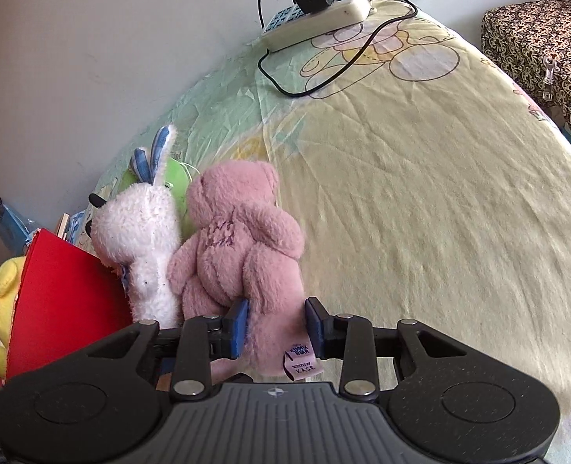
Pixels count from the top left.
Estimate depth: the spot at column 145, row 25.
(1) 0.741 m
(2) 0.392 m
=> 2
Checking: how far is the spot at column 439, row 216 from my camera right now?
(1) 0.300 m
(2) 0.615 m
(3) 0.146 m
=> 3
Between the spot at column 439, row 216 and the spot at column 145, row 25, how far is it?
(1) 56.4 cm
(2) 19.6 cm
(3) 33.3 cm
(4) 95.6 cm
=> 1
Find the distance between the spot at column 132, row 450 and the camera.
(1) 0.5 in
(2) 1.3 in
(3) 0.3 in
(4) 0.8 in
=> 2
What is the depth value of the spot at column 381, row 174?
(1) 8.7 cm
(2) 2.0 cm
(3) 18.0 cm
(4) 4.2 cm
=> 3
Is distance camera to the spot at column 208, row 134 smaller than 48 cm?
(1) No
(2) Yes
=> 2
